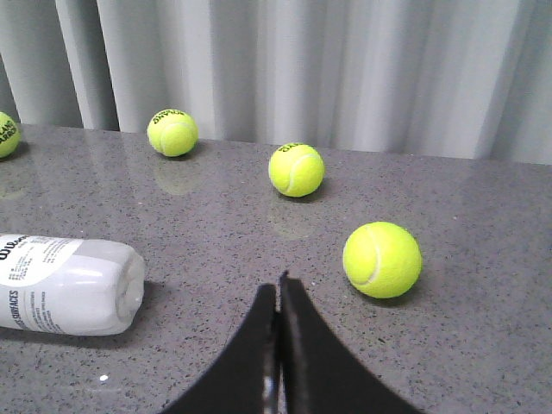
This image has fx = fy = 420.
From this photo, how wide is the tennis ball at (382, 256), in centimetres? Around 6.5 cm.
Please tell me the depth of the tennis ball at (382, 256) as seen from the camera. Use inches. Around 13.9 in.
